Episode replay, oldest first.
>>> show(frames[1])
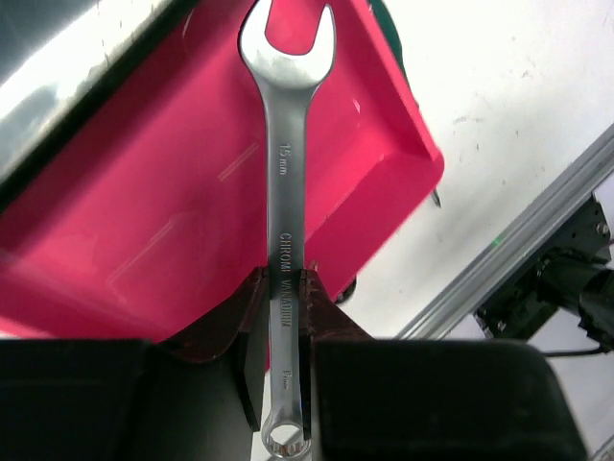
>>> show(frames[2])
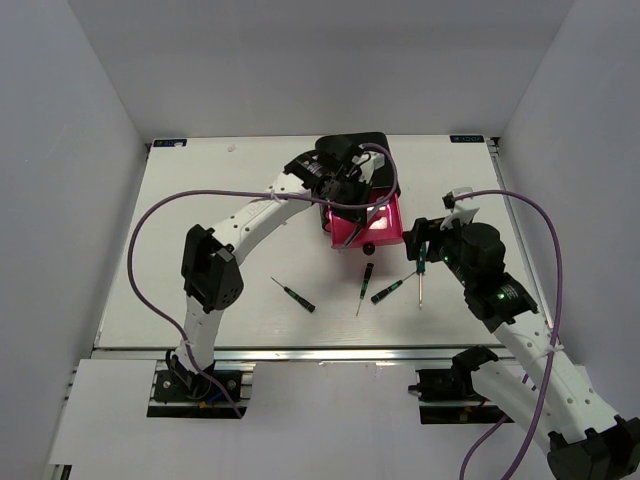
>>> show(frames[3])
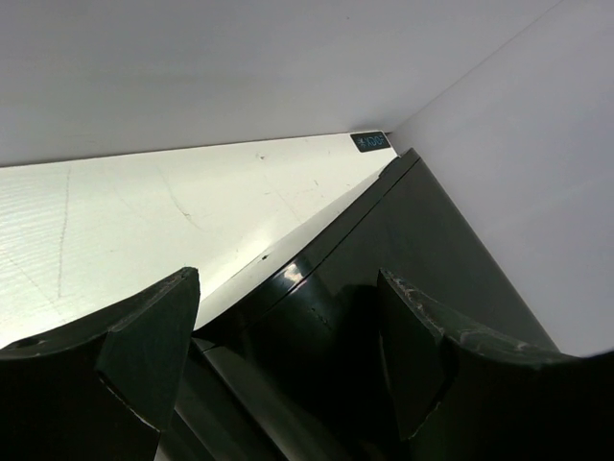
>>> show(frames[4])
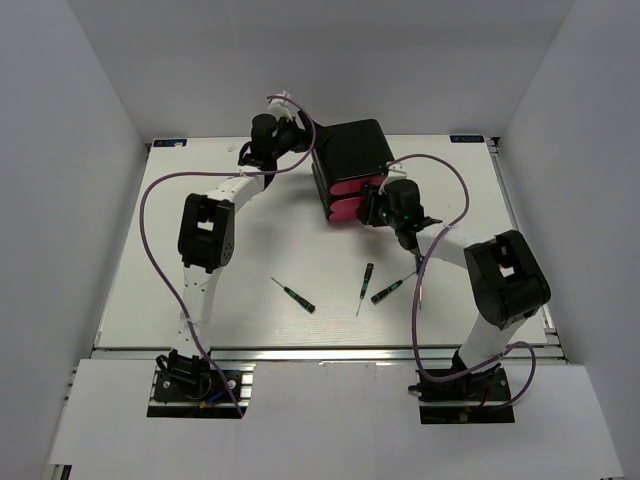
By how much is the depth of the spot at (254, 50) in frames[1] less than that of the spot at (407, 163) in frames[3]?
92 mm.
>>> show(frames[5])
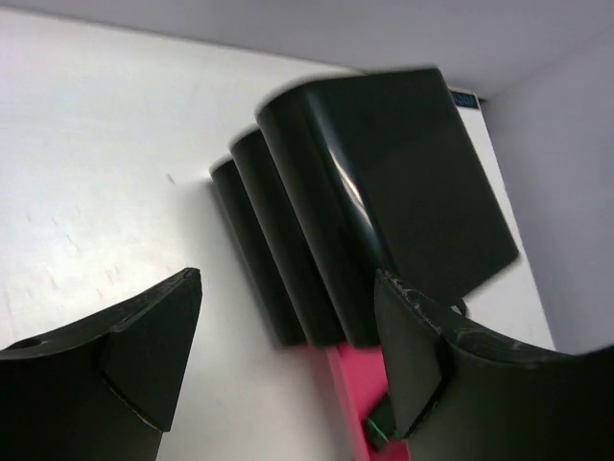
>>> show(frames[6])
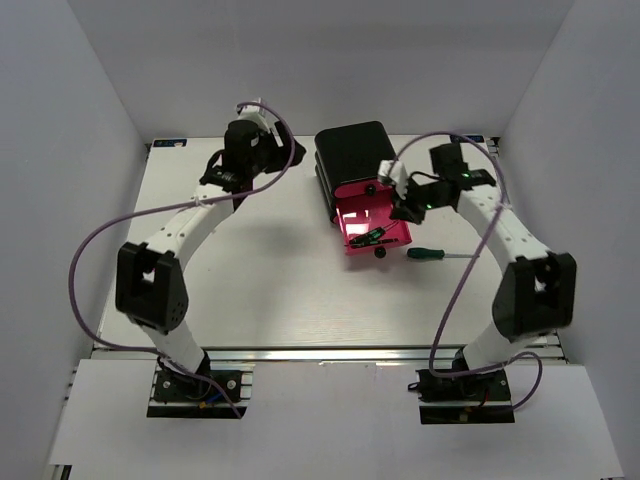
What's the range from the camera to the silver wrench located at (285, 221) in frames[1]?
136 mm.
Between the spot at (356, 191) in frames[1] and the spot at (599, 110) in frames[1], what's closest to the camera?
The spot at (356, 191) in frames[1].
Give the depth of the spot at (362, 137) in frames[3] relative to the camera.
601 mm.
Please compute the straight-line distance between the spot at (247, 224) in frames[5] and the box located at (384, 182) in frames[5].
141 mm.
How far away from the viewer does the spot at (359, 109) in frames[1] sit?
187 mm.
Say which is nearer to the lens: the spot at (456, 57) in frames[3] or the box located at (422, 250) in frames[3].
The box located at (422, 250) in frames[3].
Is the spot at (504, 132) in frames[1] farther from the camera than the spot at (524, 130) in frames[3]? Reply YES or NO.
NO.
